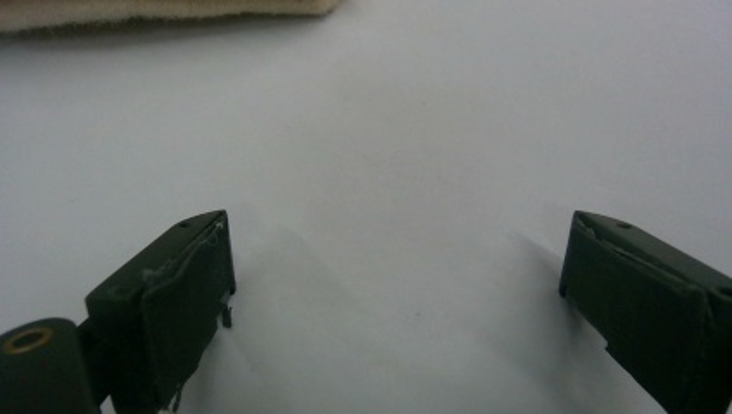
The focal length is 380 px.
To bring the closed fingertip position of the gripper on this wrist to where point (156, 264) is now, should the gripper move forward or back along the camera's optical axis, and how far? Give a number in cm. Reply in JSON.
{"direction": "back", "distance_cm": 4.9}

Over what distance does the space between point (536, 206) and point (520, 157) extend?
0.018 metres

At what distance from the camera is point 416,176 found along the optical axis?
4.79 inches

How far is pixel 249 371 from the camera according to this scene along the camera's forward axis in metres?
0.096

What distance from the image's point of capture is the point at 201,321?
73 millimetres

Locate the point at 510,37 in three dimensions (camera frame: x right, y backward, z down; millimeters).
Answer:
(59, -152, -69)

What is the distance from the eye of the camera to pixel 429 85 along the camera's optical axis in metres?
0.139

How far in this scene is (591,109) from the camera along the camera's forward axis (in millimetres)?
135

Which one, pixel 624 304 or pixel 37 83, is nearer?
pixel 624 304

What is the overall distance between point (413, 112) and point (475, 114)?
22 mm

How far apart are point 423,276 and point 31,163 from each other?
0.434 ft

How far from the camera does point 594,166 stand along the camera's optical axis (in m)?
0.124

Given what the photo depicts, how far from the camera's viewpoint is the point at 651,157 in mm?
126

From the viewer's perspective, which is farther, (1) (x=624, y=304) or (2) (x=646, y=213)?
(2) (x=646, y=213)

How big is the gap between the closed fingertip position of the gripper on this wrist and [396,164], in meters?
0.023

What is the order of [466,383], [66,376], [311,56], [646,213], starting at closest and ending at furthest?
[66,376]
[466,383]
[646,213]
[311,56]

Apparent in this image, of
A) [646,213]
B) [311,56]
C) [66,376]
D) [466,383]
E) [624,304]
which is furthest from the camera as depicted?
[311,56]

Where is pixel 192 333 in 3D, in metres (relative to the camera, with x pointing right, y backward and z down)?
(-0.032, -0.069, 0.024)

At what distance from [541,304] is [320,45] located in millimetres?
122

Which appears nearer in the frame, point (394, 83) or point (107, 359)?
point (107, 359)

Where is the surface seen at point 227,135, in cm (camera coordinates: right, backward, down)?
(-4.8, -12.9, -2.4)

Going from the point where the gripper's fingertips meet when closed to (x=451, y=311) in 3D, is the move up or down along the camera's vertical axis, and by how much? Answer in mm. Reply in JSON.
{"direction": "down", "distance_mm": 22}

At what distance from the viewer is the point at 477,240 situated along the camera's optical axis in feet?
0.369

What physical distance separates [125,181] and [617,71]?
0.182 meters

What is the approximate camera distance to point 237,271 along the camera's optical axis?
0.353ft

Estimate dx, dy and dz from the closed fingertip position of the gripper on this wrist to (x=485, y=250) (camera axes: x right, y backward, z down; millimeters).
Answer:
(27, 1, 7)

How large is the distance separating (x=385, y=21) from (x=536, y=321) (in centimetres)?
12.7
